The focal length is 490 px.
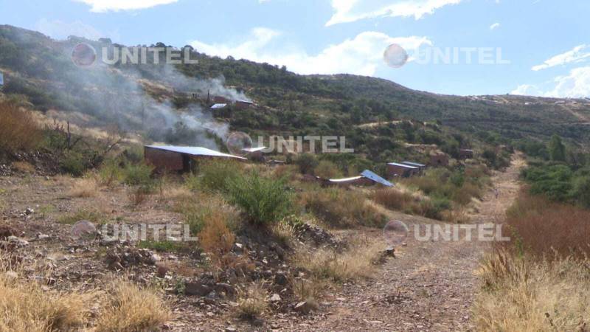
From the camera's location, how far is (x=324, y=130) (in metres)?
50.2

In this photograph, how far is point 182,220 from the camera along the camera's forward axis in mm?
10070

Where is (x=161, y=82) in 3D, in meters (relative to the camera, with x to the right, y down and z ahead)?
(-17.63, -11.09, 65.12)

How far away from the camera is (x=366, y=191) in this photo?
25734mm

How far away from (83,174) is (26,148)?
199 centimetres

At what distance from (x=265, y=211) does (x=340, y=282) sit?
265 cm

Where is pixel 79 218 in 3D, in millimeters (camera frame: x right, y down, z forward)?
(-4047, 989, 9227)

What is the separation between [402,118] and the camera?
68188mm

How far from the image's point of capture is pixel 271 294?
685 centimetres

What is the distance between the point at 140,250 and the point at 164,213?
3.66m

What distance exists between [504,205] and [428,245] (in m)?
17.8

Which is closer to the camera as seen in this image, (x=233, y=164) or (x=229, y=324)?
(x=229, y=324)

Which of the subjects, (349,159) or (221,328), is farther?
(349,159)

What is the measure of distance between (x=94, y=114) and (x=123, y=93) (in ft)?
34.2

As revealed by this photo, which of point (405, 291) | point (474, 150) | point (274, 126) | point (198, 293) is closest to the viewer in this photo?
point (198, 293)

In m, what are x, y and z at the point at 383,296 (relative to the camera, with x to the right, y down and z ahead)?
(1.33, 1.96, 7.38)

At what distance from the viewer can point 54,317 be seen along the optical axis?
4.80 meters

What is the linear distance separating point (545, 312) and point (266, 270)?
14.0 ft

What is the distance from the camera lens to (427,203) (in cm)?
2428

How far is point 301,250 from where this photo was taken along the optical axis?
400 inches

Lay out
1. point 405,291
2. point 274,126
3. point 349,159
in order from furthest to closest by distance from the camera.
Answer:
1. point 274,126
2. point 349,159
3. point 405,291

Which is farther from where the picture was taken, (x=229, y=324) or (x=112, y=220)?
(x=112, y=220)

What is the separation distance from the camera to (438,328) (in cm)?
577
